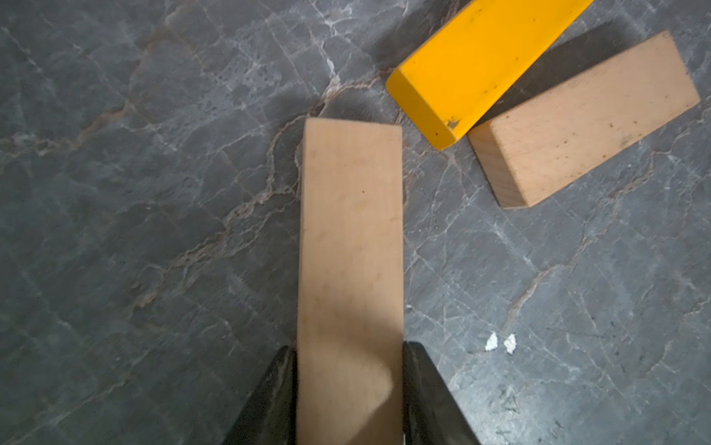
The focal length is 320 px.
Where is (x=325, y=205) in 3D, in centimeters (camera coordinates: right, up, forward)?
(-0.8, 0.5, 8.5)

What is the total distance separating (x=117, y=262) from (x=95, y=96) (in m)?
0.046

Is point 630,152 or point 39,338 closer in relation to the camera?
point 39,338

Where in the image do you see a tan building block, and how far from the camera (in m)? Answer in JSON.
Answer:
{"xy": [350, 292], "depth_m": 0.086}

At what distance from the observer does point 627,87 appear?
0.358 feet

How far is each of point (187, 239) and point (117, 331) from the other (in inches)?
1.13

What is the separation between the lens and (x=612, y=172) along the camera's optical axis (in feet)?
0.406

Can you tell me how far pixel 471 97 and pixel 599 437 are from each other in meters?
0.119

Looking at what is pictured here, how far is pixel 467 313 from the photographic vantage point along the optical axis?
4.33 inches

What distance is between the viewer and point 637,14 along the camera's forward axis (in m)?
0.129

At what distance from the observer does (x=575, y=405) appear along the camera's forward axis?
0.118m

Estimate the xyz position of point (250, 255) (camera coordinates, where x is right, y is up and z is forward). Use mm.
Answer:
(-32, -9, 96)

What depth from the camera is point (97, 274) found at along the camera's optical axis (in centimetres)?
8.8

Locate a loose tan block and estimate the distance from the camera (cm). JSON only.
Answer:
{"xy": [586, 120], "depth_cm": 10.5}

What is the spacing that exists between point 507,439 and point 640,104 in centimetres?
11.7

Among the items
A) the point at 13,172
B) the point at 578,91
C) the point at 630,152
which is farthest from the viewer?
the point at 630,152

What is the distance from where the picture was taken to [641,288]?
0.125 m

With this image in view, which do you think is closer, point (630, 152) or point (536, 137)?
point (536, 137)

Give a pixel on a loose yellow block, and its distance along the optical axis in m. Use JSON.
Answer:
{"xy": [499, 33], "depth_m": 0.099}

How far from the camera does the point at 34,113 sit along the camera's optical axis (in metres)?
0.085
